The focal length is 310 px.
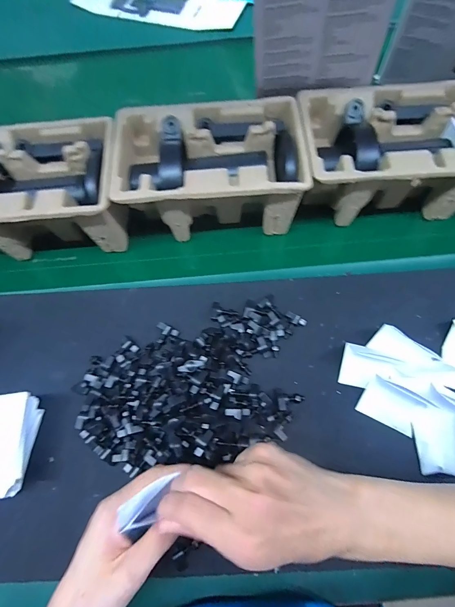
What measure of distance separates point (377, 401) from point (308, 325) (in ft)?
0.364

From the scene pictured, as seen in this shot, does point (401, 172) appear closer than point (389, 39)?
Yes

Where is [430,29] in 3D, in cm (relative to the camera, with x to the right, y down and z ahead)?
(29.6, -40.0, 45.8)

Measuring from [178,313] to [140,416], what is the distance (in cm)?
13.1

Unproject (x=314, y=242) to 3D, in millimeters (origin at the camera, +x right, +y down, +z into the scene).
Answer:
(130, -92, 468)

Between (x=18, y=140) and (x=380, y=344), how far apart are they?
51.1 centimetres

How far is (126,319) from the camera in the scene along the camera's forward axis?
1.277ft

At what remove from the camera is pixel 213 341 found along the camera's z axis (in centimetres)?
37.1

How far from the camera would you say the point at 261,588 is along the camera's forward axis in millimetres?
285

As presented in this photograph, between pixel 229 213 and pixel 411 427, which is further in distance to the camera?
pixel 229 213

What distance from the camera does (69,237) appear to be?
17.57 inches

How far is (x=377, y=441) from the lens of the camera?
33.5 cm

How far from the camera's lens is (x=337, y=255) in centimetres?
48.0

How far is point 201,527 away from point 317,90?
1.549 feet

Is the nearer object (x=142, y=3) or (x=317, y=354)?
(x=317, y=354)

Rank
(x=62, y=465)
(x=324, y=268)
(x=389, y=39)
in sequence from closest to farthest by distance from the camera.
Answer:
1. (x=62, y=465)
2. (x=324, y=268)
3. (x=389, y=39)

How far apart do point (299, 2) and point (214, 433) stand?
1.499ft

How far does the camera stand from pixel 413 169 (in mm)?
347

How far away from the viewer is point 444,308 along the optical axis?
0.385 metres

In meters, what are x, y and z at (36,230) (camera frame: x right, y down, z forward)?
(-0.275, -0.104, 0.452)

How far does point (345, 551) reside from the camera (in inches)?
7.76

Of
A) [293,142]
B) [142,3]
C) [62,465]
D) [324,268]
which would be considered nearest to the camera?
[62,465]

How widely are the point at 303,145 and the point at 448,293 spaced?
0.256m
